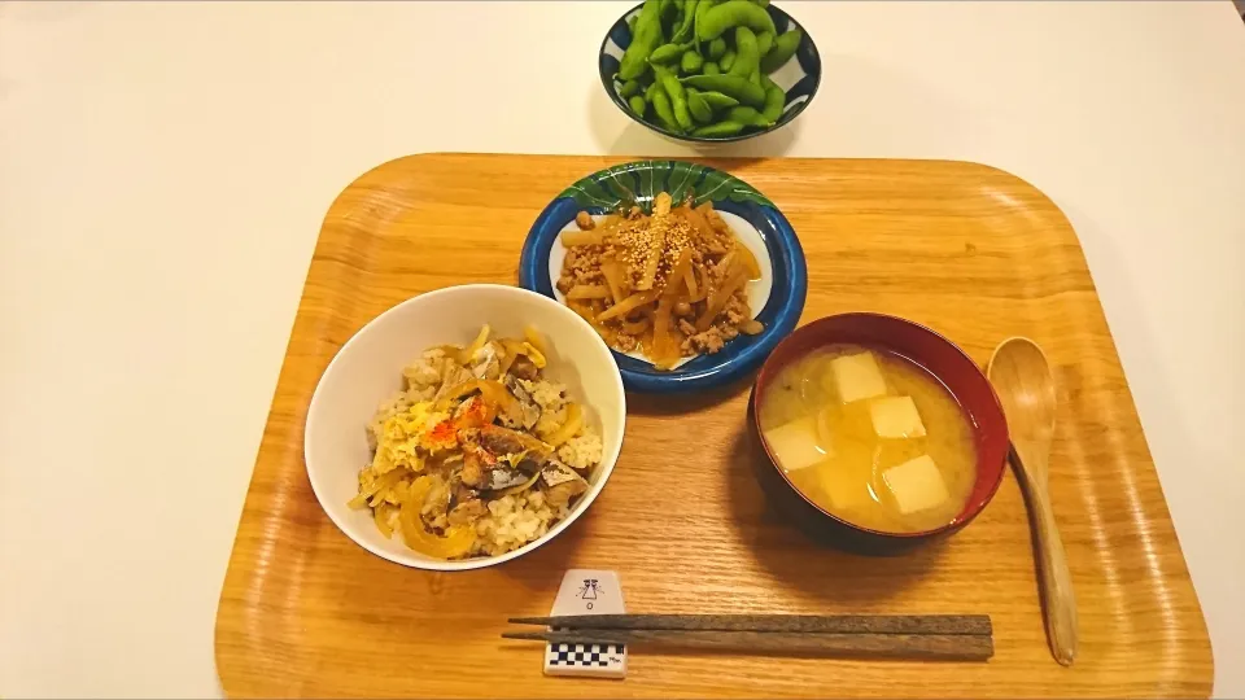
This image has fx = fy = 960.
which farther the blue and white bowl seen at (739,218) or the bowl of soup seen at (876,433) ... The blue and white bowl
estimated 3D distance, the white rice bowl seen at (384,380) to the bowl of soup seen at (876,433) ... 22.5 centimeters
direct distance the wooden spoon seen at (1032,471)–the blue and white bowl seen at (739,218) ... 19.3 centimeters
the white rice bowl seen at (384,380) camera depth ... 44.5 centimeters
